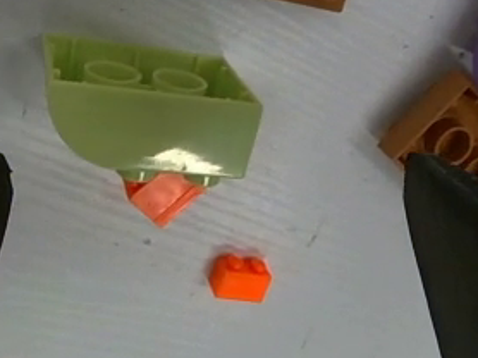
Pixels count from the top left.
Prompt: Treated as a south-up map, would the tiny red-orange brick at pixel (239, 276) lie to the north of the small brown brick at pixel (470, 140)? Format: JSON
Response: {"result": "yes"}

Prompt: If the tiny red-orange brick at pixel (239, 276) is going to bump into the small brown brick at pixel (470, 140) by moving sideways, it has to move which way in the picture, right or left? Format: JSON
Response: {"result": "right"}

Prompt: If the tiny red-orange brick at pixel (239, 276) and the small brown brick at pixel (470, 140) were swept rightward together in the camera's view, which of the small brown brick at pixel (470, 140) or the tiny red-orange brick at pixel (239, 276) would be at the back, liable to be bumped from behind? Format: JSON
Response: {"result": "the tiny red-orange brick"}

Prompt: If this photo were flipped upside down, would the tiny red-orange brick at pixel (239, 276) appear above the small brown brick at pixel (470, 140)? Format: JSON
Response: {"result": "yes"}

